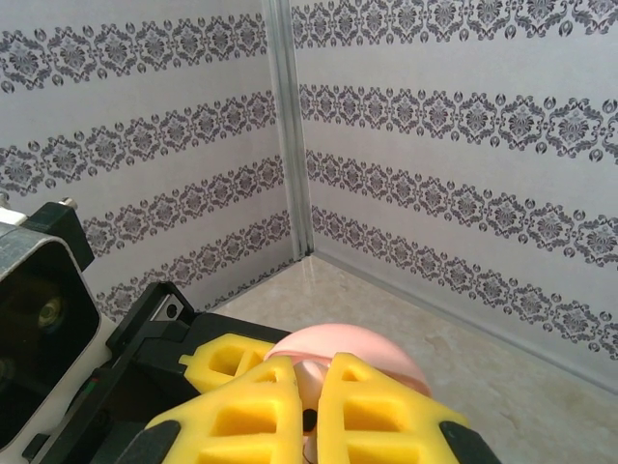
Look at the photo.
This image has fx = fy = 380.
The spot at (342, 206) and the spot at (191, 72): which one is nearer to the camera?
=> The spot at (191, 72)
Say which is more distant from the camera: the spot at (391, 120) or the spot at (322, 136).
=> The spot at (322, 136)
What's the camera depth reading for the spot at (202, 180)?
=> 0.728 metres
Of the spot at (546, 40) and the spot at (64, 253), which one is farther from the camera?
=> The spot at (546, 40)
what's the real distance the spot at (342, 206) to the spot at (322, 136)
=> 0.151 metres
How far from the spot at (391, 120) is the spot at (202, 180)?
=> 0.366 metres
